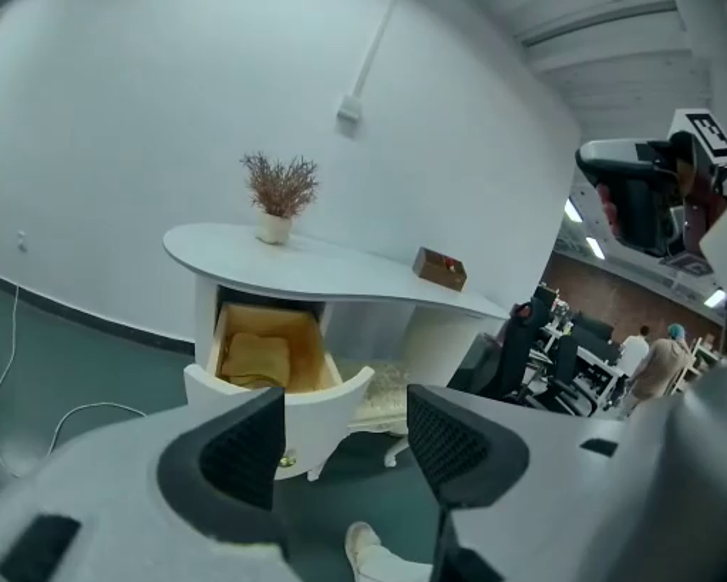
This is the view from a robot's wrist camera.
[request] Give the pixel coordinates of the drawer. Don't guess: give NOT_FOUND if it isn't shown.
[reply] column 269, row 355
[request] is the point at column 165, row 359 nearer to camera compared to the point at column 477, row 242
True or false?
[reply] True.
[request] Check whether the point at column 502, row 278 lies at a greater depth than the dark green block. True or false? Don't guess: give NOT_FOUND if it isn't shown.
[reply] NOT_FOUND
